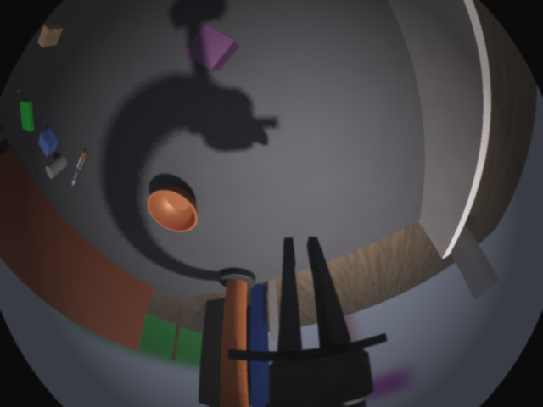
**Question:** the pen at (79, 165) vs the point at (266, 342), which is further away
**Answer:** The point at (266, 342)

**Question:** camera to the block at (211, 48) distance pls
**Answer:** About 11.1 cm

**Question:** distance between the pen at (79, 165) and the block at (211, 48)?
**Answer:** About 30.5 cm

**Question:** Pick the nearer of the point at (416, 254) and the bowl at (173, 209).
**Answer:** The bowl at (173, 209)

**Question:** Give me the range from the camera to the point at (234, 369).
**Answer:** About 22.1 cm

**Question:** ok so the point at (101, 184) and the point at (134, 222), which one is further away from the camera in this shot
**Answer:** The point at (134, 222)

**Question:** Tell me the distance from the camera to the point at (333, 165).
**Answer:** About 23.3 cm

